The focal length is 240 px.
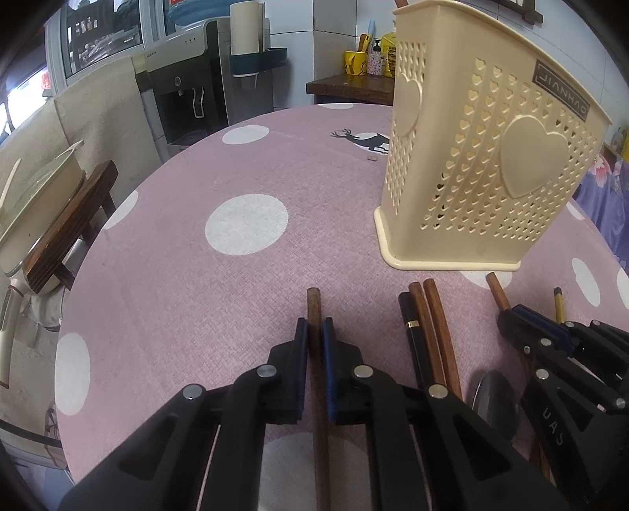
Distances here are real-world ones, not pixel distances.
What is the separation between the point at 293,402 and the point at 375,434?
1.11 inches

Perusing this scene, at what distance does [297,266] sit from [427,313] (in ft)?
0.286

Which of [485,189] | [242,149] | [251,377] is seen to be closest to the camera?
[251,377]

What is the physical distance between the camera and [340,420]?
0.213ft

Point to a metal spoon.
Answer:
(493, 397)

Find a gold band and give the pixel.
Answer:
(411, 325)

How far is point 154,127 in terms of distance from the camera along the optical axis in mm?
627

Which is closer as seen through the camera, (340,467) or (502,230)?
(340,467)

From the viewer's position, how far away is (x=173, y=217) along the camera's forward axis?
19.3cm

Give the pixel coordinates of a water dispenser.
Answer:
[184,90]

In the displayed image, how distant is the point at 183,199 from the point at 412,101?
21.6cm

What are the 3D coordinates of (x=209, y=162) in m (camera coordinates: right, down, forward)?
(-0.129, -0.123, 0.254)

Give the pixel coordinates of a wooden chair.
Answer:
[70, 224]

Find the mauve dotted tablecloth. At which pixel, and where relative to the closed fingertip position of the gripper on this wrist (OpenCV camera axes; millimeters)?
[196,275], offset (-83, -27, 24)

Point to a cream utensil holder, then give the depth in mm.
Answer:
(483, 157), 84 mm

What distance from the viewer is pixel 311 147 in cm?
26.7

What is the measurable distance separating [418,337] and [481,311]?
0.058 meters

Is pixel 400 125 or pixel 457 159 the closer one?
pixel 457 159

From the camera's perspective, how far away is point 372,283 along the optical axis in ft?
0.491

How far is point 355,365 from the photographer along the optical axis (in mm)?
84

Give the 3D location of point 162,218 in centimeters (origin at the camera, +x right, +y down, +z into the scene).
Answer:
(-14.6, -4.4, 19.4)

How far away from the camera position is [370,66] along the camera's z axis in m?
0.683

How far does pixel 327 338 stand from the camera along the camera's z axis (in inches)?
3.99
